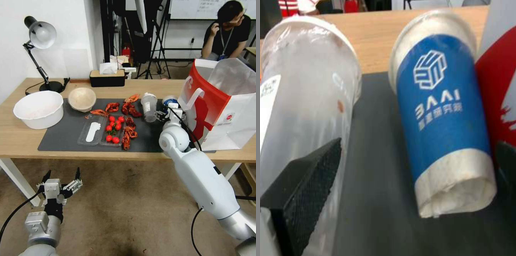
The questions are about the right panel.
The real-world width of the blue cup located at (x=443, y=112) is close to 6cm.
The blue cup located at (x=443, y=112) lies at roughly 13cm from the camera.
